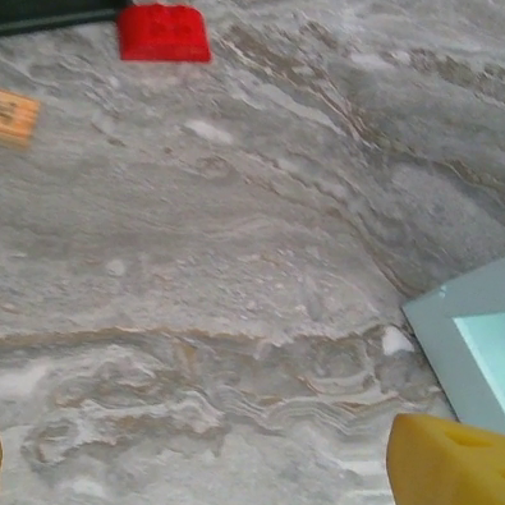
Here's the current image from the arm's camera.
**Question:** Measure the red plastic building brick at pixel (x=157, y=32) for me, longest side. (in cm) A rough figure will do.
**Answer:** about 6 centimeters

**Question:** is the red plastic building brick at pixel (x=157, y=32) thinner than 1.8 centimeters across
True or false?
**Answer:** false

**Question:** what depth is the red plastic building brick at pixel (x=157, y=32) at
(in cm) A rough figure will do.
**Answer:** about 33 centimeters

